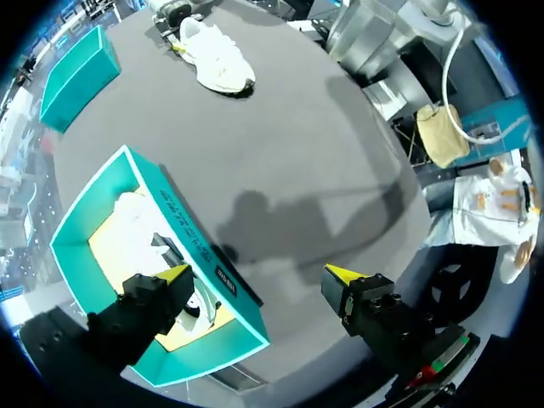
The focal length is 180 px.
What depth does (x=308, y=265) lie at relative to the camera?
0.38 m

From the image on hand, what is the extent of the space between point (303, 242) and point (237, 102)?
1.160 feet

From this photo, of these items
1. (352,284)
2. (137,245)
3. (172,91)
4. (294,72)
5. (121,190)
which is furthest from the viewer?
(294,72)

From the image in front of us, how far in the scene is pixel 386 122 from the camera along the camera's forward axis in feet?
1.45

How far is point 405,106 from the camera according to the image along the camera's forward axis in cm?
76.2

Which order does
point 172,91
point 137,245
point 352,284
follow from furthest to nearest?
point 172,91 > point 137,245 > point 352,284

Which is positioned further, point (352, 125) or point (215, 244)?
point (352, 125)

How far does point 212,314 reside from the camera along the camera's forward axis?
25.6cm

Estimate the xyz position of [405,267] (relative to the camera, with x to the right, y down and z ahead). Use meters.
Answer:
(0.456, 0.209, 0.430)

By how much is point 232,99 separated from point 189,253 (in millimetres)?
350

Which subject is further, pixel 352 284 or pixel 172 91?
pixel 172 91

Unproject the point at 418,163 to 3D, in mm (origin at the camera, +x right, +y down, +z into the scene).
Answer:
(1483, -390, 1254)

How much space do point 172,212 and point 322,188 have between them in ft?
1.01

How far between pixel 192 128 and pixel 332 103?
36.5 centimetres

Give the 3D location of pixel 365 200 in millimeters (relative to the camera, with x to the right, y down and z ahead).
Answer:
(250, -9, 409)

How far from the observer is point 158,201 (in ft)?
0.71

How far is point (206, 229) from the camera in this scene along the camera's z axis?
1.134 ft

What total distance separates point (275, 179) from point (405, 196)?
422 mm

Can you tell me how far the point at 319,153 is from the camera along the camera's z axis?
0.40 metres

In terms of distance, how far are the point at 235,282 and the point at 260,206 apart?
0.16m

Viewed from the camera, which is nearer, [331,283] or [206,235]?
[331,283]

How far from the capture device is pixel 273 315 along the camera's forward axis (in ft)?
1.16

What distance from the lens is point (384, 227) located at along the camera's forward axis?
417 mm
